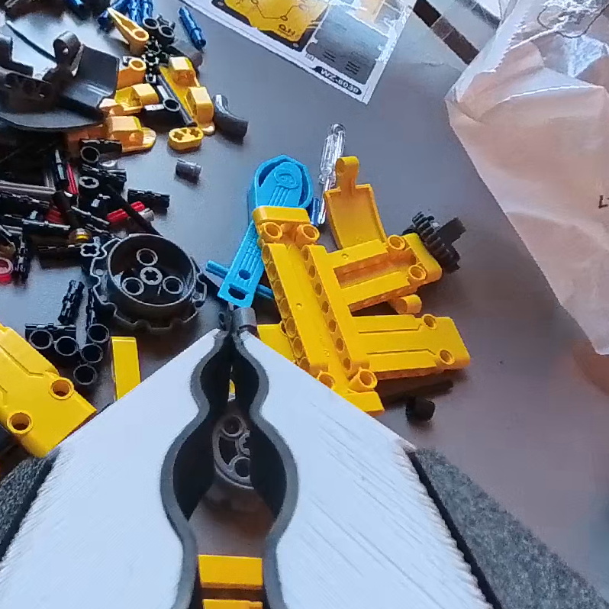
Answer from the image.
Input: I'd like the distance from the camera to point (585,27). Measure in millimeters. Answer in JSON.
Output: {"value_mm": 263}
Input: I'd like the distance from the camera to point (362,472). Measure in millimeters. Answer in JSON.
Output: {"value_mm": 92}
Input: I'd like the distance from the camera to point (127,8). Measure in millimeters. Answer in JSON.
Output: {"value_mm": 301}
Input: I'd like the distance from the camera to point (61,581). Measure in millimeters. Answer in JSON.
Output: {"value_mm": 68}
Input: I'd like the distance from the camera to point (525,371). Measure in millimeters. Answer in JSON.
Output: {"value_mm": 270}
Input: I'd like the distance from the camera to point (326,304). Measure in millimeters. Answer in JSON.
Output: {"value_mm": 228}
